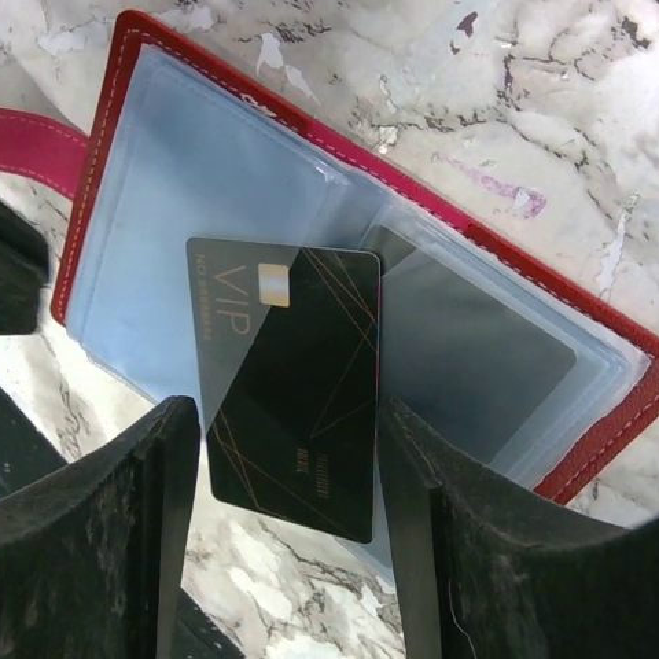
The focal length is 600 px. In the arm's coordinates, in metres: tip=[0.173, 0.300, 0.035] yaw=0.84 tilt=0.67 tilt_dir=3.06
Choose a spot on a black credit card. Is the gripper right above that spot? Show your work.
Black credit card: at (291, 391)
Spot straight below the gripper: (305, 391)
Offset right in the picture ≈ -0.004 m
Offset up in the picture ≈ -0.001 m
Picture right, in the arm's axes = (cos(yaw), sin(yaw)) = (cos(0.84), sin(0.84)) = (0.667, 0.745)
Picture up, in the arm's axes = (-sin(yaw), cos(yaw)) = (-0.745, 0.667)
Move = offset right × picture right + offset up × picture up = -0.004 × (0.667, 0.745) + (-0.001) × (-0.745, 0.667) = (-0.002, -0.004) m
New position = tip + move = (0.173, 0.300) + (-0.002, -0.004) = (0.171, 0.296) m
Length of the move = √((-0.002)² + (-0.004)²) = 0.004 m
Lined up (within 0.02 m)? 0.004 < 0.02, so yes
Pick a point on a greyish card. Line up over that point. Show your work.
Greyish card: at (482, 357)
Spot straight below the gripper: (305, 391)
Offset right in the picture ≈ 0.044 m
Offset up in the picture ≈ 0.015 m
Picture right, in the arm's axes = (cos(yaw), sin(yaw)) = (cos(0.84), sin(0.84)) = (0.667, 0.745)
Picture up, in the arm's axes = (-sin(yaw), cos(yaw)) = (-0.745, 0.667)
Move = offset right × picture right + offset up × picture up = 0.044 × (0.667, 0.745) + 0.015 × (-0.745, 0.667) = (0.018, 0.043) m
New position = tip + move = (0.173, 0.300) + (0.018, 0.043) = (0.191, 0.343) m
Length of the move = √(0.018² + 0.043²) = 0.047 m
Already lined up (within 0.02 m)? 0.047 ≥ 0.02, so no
